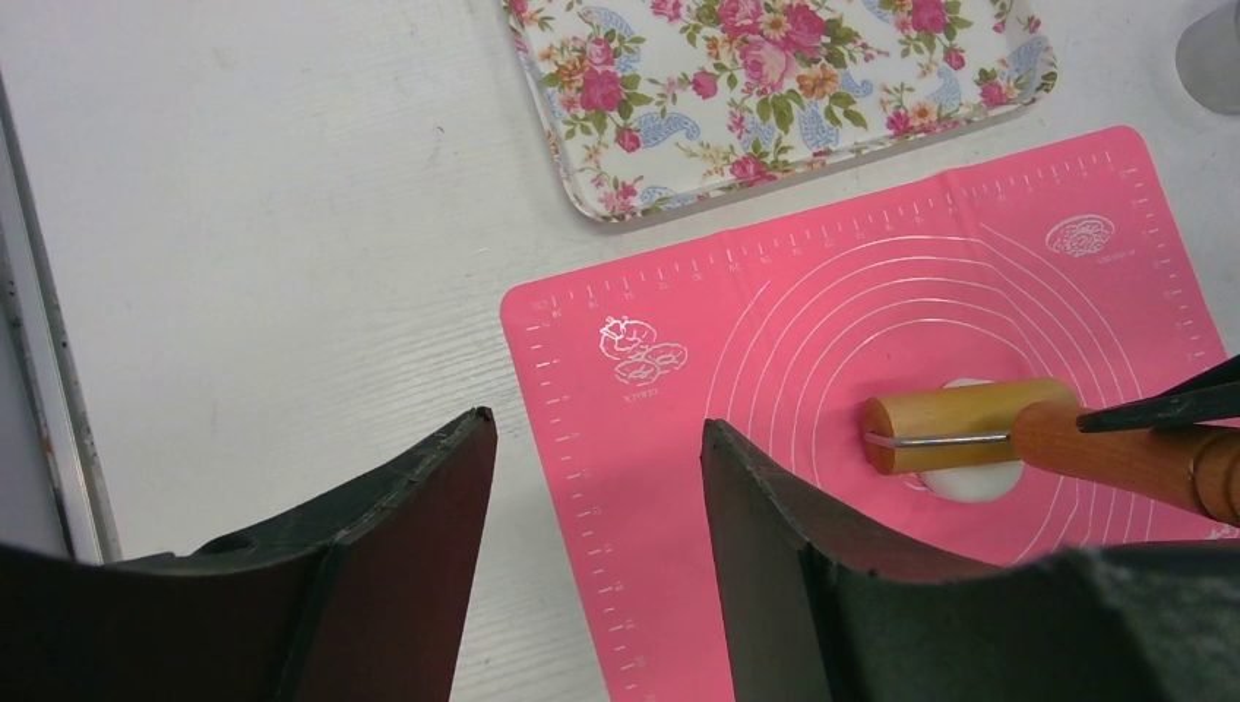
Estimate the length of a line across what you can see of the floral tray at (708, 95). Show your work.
Actual size ≈ 26.6 cm
Edges: (538, 110), (1011, 110)
Size in pixels = 1011 - 538 = 473 px
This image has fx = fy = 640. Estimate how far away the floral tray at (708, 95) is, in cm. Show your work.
Depth = focal length × actual size / size in pixels = 640 × 26.6 / 473 = 36.0 cm
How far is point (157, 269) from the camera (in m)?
0.307
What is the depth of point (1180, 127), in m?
0.386
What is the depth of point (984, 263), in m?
0.358
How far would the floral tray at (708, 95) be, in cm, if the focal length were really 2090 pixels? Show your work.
Depth = focal length × actual size / size in pixels = 2090 × 26.6 / 473 = 117.5 cm
